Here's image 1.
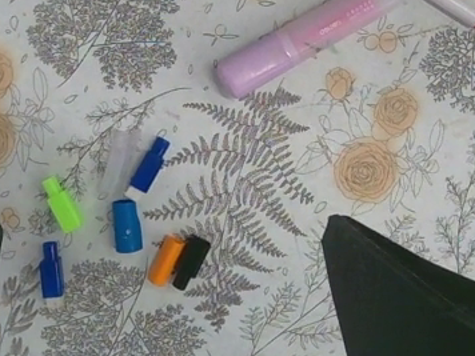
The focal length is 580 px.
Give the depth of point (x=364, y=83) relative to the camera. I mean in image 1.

36.0 centimetres

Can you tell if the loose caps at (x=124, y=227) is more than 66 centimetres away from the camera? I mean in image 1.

No

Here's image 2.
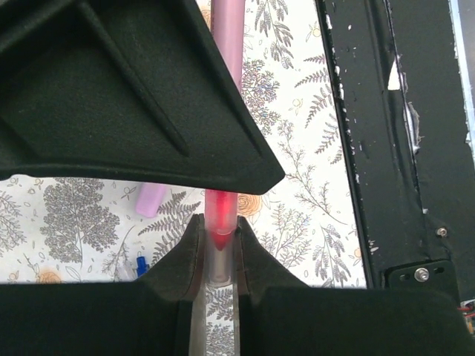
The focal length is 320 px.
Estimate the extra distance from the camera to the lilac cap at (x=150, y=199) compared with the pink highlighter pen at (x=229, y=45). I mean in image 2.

22.1 centimetres

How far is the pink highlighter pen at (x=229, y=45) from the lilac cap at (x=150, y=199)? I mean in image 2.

24.6 centimetres

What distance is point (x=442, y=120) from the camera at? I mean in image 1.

36.9 centimetres

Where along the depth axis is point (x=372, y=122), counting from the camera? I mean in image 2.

33.5 centimetres

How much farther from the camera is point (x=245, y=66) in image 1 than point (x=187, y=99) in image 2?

23.5 centimetres

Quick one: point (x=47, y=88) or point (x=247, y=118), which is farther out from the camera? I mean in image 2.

Point (x=247, y=118)

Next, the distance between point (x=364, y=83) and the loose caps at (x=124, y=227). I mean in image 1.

17.1 centimetres

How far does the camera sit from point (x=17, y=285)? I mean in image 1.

35.2 centimetres

